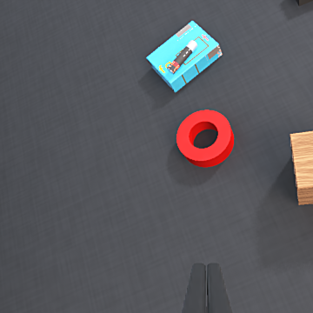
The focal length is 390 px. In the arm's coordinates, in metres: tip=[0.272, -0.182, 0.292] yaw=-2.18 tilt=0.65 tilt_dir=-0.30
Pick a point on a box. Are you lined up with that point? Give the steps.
Box: pixel (192, 63)
Where the gripper would land, going straight down: (271, 307)
Error right in the image ≈ -0.067 m
Error up in the image ≈ 0.263 m
Image right, in the arm's axes = (cos(yaw), sin(yaw)) = (cos(-2.18), sin(-2.18)) = (-0.572, -0.820)
Image up, in the arm's axes = (-sin(yaw), cos(yaw)) = (0.820, -0.572)
Move = error right × image right + error up × image up = -0.067 × (-0.572, -0.820) + 0.263 × (0.820, -0.572) = (0.254, -0.095) m
Target = tip + move = (0.272, -0.182) + (0.254, -0.095) = (0.526, -0.277) m
Distance to move = √(0.254² + (-0.095)²) = 0.271 m
Lined up (within 0.02 m)? 0.271 ≥ 0.02, so no
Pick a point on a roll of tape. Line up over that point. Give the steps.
Roll of tape: pixel (202, 124)
Where the gripper would land, going straight down: (271, 307)
Error right in the image ≈ -0.059 m
Error up in the image ≈ 0.187 m
Image right, in the arm's axes = (cos(yaw), sin(yaw)) = (cos(-2.18), sin(-2.18)) = (-0.572, -0.820)
Image up, in the arm's axes = (-sin(yaw), cos(yaw)) = (0.820, -0.572)
Move = error right × image right + error up × image up = -0.059 × (-0.572, -0.820) + 0.187 × (0.820, -0.572) = (0.187, -0.059) m
Target = tip + move = (0.272, -0.182) + (0.187, -0.059) = (0.459, -0.241) m
Distance to move = √(0.187² + (-0.059)²) = 0.196 m
Lined up already (within 0.02 m)? 0.196 ≥ 0.02, so no
